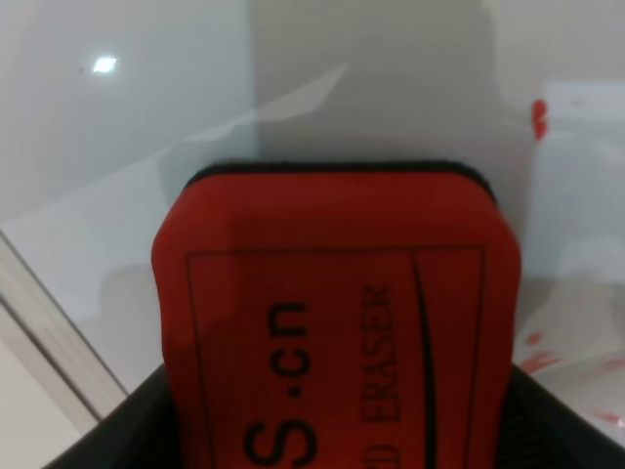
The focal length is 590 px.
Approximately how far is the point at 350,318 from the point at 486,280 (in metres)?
0.021

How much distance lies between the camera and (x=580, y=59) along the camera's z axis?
8.6 centimetres

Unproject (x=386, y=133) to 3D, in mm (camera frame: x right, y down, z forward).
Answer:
(12, -15, 95)

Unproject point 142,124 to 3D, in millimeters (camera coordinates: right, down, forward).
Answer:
(-27, -17, 97)

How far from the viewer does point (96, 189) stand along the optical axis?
103 mm

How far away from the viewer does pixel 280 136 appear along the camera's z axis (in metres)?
0.096

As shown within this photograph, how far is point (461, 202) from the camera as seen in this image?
8.7 cm

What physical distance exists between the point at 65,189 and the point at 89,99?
0.057 feet

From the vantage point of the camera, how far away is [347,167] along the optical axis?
0.098m

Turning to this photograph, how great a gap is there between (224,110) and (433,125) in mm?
33

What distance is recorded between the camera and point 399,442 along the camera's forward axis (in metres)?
0.093

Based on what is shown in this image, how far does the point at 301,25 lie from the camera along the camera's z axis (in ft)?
0.287

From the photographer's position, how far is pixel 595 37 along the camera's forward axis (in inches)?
3.35

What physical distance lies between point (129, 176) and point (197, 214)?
23 mm

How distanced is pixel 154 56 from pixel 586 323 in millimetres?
88

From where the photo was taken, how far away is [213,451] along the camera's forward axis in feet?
0.308

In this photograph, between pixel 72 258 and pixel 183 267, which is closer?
pixel 183 267

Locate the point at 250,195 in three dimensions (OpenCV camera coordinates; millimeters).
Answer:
(-9, -5, 87)
